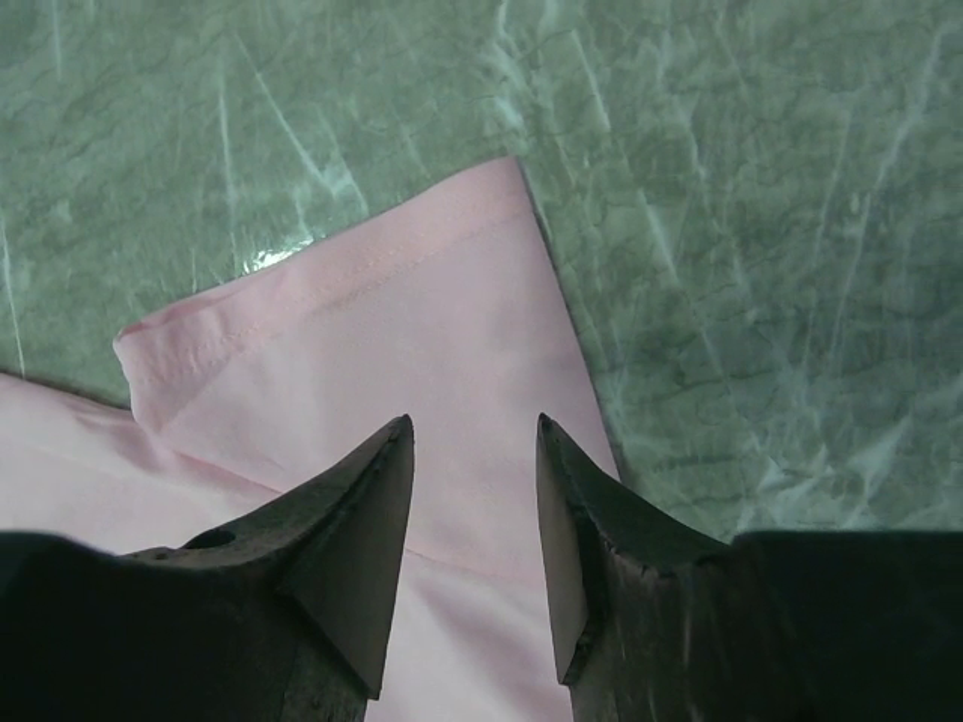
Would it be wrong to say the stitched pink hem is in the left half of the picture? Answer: No
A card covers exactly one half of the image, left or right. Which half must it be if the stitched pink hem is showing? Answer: Right
